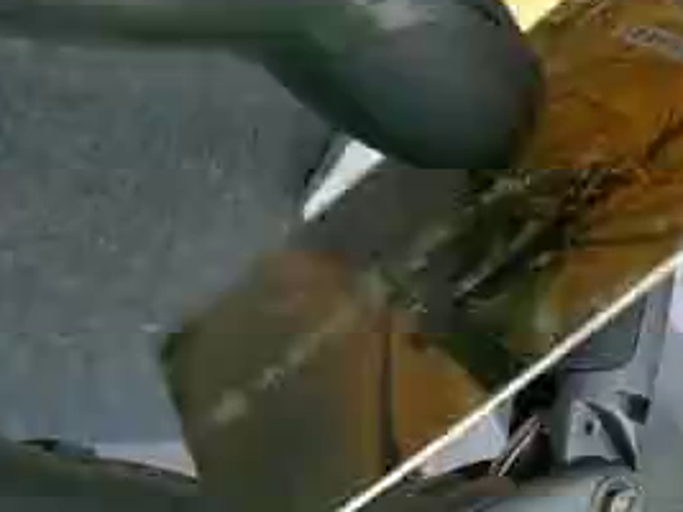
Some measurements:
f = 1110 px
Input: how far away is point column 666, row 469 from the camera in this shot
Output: The range from the camera to point column 666, row 469 is 1.17 m.
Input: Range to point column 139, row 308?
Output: The image puts point column 139, row 308 at a depth of 1.52 m.
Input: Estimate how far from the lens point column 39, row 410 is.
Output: Looking through the camera, point column 39, row 410 is about 1.55 m away.
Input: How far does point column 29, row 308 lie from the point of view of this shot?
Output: The scene depth at point column 29, row 308 is 1.43 m.
